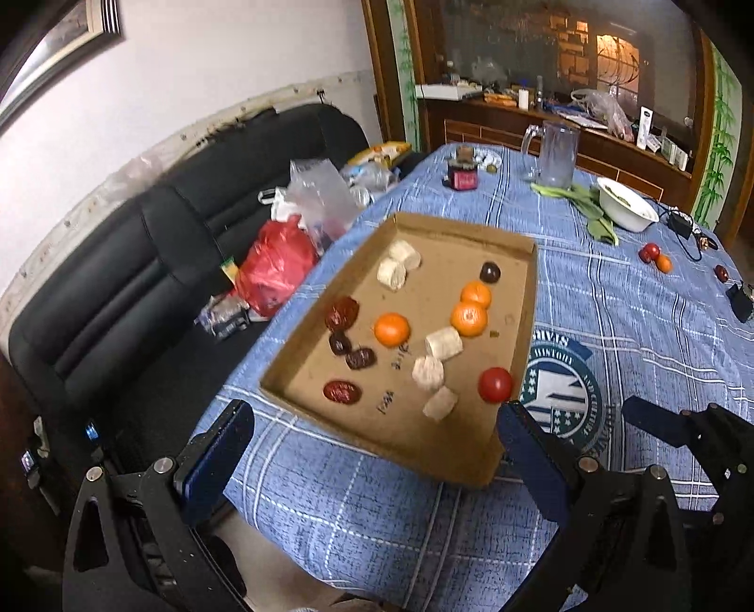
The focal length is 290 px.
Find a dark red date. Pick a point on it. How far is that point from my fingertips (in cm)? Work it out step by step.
Where the fingertips would meet: pixel (375, 392), depth ≈ 13.1 cm
Dark red date: pixel (341, 391), depth ≈ 24.1 cm
Ahead = object depth - fingertip depth = 24.1 - 13.1 = 11.0 cm
Right of the fingertips ≈ -2.9 cm
Down from the fingertips ≈ 2.9 cm
Distance = √(ahead² + right² + down²) = √(11.0² + (-2.9)² + 2.9²) = 11.7 cm
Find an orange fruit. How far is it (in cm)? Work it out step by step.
Pixel: (467, 317)
Edge pixels: (468, 301), (468, 336)
Size in the image = 336 - 301 = 35 px
True size ≈ 3.3 cm
Distance = focal length × true size / size in the image = 290 × 3.3 / 35 = 27.3 cm
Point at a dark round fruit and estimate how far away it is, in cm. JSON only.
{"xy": [490, 270], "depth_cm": 31.5}
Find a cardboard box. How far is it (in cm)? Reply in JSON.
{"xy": [456, 449], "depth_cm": 21.1}
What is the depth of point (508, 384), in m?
0.22
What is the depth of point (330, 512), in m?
0.18
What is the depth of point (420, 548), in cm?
15.8
